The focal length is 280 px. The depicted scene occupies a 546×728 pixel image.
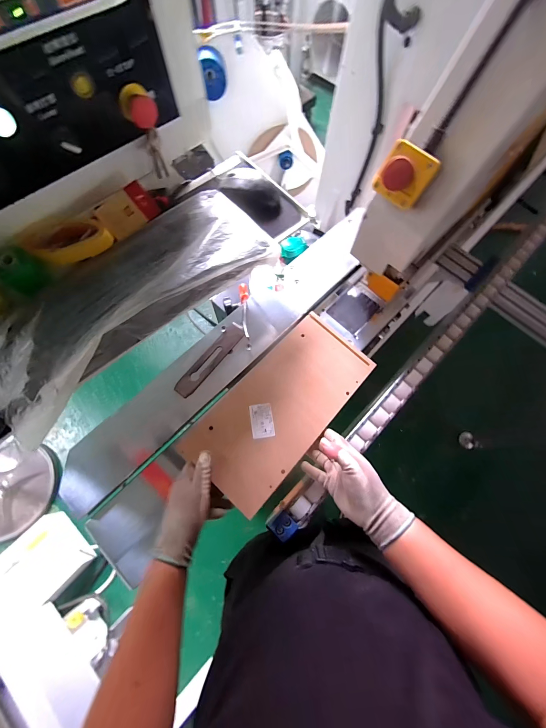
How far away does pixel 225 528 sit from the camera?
1.291 m

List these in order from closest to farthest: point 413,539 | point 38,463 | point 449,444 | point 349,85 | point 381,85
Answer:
point 413,539, point 381,85, point 349,85, point 38,463, point 449,444

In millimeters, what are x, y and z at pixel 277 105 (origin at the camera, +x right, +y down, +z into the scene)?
(19, -1070, 1173)

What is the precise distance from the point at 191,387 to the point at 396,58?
0.812 meters

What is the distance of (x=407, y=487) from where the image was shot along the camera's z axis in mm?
1296

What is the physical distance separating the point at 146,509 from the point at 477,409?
5.900 ft

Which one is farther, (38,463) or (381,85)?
(38,463)

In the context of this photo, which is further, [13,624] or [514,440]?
[514,440]

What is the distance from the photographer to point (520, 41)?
0.323m

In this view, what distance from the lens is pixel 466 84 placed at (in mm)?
357

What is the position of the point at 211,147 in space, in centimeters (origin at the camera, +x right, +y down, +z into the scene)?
(-28.5, -99.9, 130.9)

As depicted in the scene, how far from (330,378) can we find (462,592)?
0.340 metres

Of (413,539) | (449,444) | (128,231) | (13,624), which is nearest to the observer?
(413,539)

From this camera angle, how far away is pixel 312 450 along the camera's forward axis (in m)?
0.505

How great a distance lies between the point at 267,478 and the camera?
1.566 feet

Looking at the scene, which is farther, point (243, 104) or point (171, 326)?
point (171, 326)

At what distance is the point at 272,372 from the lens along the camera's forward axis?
53.1 centimetres

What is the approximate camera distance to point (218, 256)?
16.45 inches

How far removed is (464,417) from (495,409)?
20.7cm

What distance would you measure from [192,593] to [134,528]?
90.1 cm

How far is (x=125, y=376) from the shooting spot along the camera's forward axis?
149.8 centimetres

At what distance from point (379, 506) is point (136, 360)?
1.441 m

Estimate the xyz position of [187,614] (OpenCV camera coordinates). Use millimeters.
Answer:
(-335, 983, 1112)
